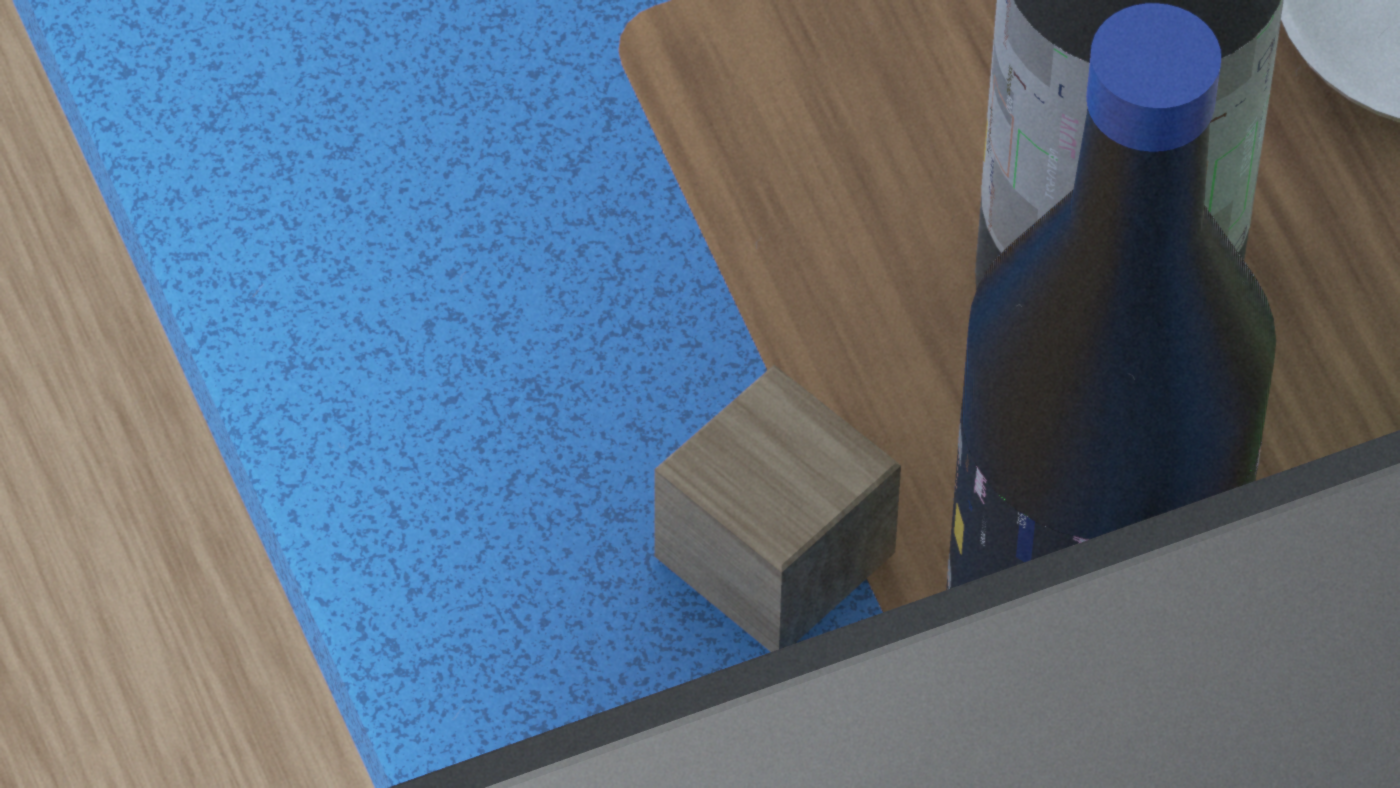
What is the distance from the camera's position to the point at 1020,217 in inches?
63.26

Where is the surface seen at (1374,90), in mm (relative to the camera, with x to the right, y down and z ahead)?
(197, -89, 1704)

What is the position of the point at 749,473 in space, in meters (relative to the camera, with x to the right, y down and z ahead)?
(0.013, 0.022, 1.581)

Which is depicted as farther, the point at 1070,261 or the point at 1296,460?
the point at 1296,460

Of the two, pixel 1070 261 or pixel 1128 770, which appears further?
pixel 1070 261

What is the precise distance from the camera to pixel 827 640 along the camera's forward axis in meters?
1.037

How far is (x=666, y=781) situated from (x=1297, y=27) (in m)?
0.706

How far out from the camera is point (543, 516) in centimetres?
163.0

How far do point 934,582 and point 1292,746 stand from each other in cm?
48.8

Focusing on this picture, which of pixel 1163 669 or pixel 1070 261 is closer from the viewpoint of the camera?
pixel 1163 669

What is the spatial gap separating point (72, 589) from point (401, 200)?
103.4cm

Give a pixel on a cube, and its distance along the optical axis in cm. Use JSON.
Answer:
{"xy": [776, 510], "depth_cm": 157.5}

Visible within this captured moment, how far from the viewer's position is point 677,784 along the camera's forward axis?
1.045 m

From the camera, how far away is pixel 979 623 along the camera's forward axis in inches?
41.01

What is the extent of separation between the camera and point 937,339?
166.3 cm

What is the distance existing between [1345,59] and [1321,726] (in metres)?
0.607

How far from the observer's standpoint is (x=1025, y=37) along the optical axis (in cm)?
154.4

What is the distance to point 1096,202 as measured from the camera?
4.512ft
